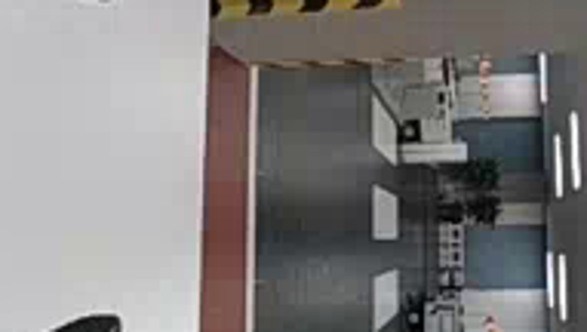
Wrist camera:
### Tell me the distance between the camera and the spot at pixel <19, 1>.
The range from the camera to the spot at pixel <19, 1> is 0.37 meters.

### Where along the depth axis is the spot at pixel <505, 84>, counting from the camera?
The scene depth at the spot at pixel <505, 84> is 12.28 meters.

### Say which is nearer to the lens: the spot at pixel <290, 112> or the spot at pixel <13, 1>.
The spot at pixel <290, 112> and the spot at pixel <13, 1> differ in depth, and the closer of them is the spot at pixel <13, 1>.

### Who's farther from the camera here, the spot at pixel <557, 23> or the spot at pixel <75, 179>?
In this photo, of the spot at pixel <557, 23> and the spot at pixel <75, 179>, the more distant one is the spot at pixel <557, 23>.

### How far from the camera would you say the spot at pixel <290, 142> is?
The spot at pixel <290, 142> has a depth from the camera of 3.89 meters.

